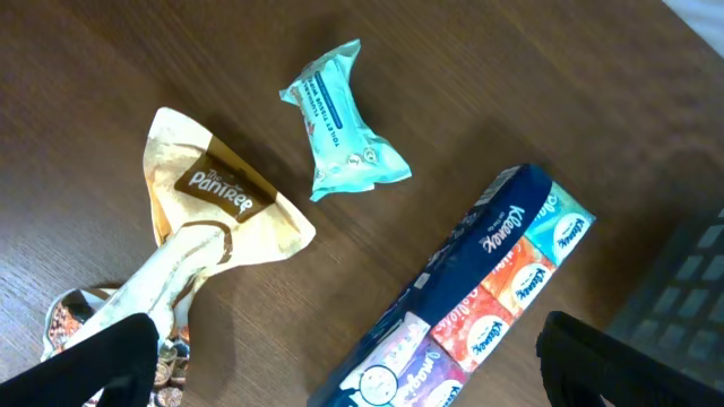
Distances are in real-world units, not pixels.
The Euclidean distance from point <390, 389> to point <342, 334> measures 73 millimetres.
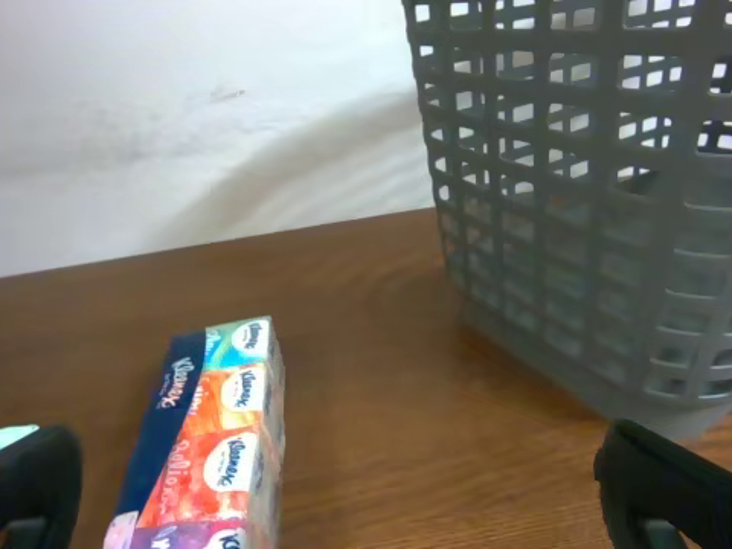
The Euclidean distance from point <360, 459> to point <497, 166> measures 198 millimetres.
